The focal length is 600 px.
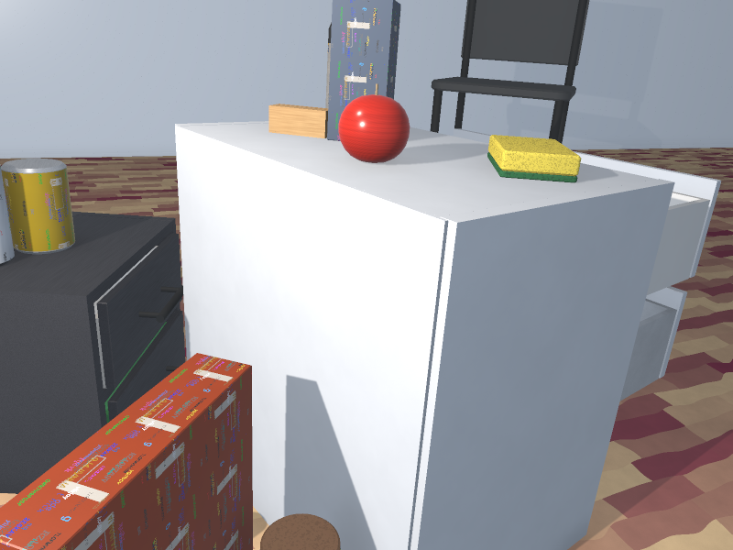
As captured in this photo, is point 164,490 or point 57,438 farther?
point 57,438

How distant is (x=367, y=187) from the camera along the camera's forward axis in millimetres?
487

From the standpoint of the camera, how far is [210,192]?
0.693 metres

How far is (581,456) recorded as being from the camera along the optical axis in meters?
0.664

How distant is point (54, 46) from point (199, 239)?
7.406ft

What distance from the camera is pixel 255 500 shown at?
75.4 centimetres

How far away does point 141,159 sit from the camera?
2.715 metres

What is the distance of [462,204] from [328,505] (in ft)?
1.129

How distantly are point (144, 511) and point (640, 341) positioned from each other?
1.944 ft

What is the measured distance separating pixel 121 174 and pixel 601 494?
2186 millimetres

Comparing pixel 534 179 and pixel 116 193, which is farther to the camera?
pixel 116 193

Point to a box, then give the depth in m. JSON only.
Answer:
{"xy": [361, 53], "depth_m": 0.665}

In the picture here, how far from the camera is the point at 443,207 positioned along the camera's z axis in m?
0.441

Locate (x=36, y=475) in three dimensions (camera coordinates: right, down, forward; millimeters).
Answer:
(-411, 249, 746)

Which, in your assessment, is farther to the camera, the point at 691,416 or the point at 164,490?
the point at 691,416

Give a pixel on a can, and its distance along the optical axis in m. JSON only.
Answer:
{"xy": [38, 205], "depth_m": 0.743}

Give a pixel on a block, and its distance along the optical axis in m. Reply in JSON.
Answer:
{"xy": [299, 120], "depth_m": 0.716}

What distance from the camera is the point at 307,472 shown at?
63.0cm

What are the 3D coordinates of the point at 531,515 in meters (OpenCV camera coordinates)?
(0.174, 0.253, 0.631)

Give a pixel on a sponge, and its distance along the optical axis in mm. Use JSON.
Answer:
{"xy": [533, 159], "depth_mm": 552}

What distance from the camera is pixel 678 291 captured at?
0.769 metres
